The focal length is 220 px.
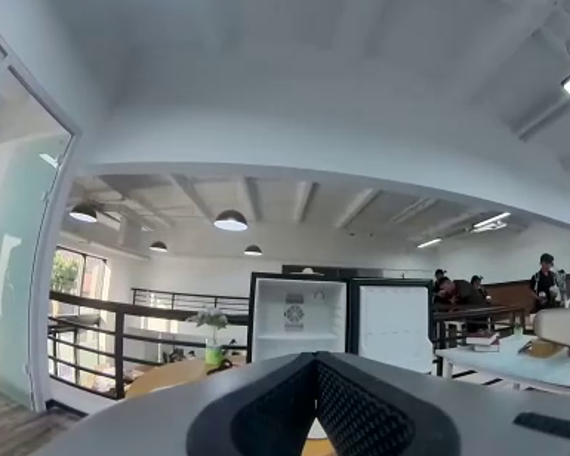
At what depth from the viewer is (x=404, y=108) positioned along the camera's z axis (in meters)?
2.08

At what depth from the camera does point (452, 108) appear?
2.18m

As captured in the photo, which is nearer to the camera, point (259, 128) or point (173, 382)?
point (173, 382)

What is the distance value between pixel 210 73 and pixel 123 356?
2.67 meters

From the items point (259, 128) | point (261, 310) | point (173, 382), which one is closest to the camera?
point (173, 382)

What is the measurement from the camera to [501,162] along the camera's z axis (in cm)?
203.1

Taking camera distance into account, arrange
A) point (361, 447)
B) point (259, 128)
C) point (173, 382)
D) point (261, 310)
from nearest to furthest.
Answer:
1. point (361, 447)
2. point (173, 382)
3. point (261, 310)
4. point (259, 128)

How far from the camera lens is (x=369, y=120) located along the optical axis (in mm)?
1982

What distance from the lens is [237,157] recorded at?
178.9cm

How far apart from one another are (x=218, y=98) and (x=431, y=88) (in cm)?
252.4

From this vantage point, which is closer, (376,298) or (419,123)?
(376,298)

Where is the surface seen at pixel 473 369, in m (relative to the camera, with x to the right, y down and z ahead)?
(1.087, 0.825, 0.893)

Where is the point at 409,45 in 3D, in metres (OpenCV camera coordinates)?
(1.311, -2.083, 1.899)

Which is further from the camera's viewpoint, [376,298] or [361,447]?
[376,298]

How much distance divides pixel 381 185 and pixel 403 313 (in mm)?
1359

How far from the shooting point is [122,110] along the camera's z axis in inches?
75.86

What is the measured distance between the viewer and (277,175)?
189.4 cm

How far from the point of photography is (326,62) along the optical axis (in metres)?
2.19

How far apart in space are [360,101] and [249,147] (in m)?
1.24

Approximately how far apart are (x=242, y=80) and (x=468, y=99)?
2.92 metres

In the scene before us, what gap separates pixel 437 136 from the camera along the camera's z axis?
6.596 ft

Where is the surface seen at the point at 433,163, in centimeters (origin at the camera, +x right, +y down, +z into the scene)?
(143.9, -66.3, 190.0)

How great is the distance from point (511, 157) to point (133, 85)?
15.344ft
